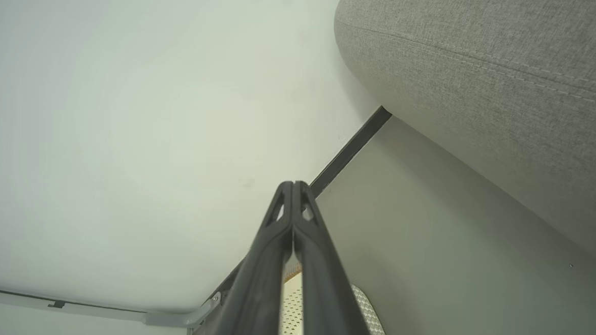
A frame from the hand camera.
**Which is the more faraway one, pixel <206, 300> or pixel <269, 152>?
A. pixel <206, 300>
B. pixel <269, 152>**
A. pixel <206, 300>

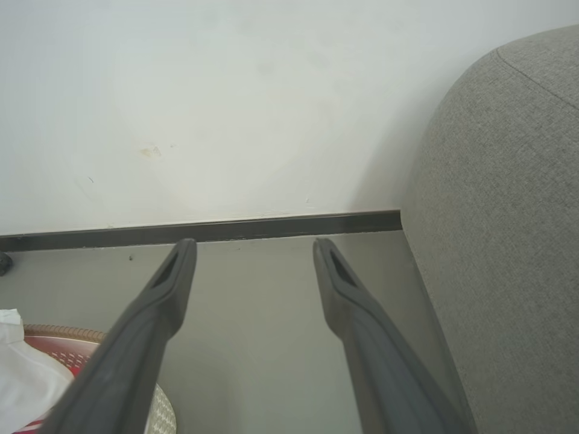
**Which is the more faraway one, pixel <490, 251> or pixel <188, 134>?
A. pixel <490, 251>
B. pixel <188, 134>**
B. pixel <188, 134>

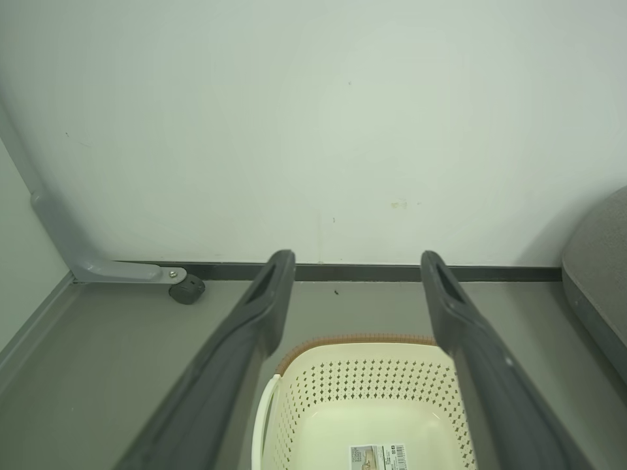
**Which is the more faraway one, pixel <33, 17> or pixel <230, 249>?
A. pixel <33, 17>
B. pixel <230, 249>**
B. pixel <230, 249>

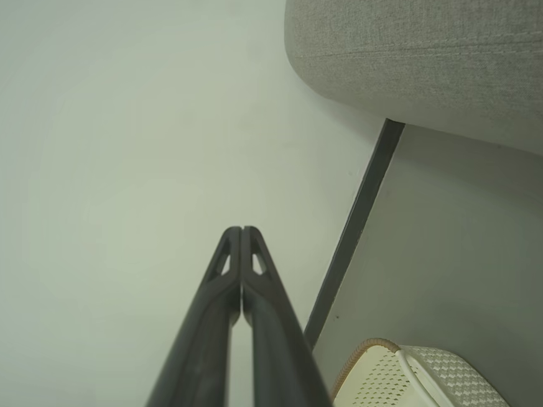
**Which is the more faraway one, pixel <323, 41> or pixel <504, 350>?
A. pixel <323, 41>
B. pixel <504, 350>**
B. pixel <504, 350>

